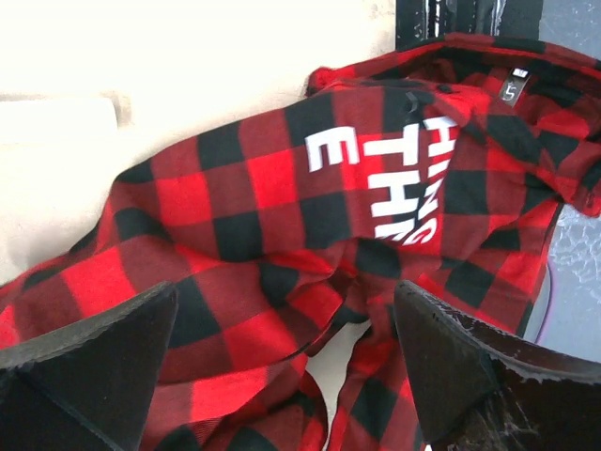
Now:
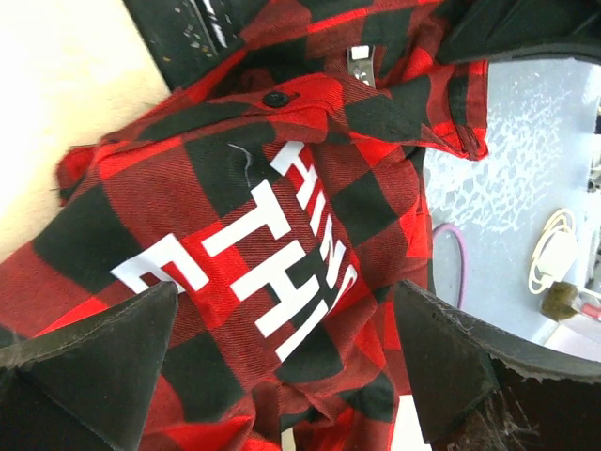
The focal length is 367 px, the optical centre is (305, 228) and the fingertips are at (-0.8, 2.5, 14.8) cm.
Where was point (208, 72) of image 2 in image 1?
[416, 47]
